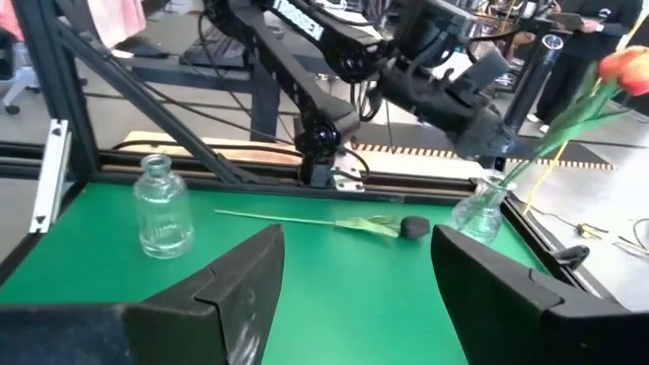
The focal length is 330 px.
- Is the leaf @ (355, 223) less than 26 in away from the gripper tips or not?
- yep
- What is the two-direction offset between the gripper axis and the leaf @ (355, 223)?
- 1.2 in to the right, 7.2 in down
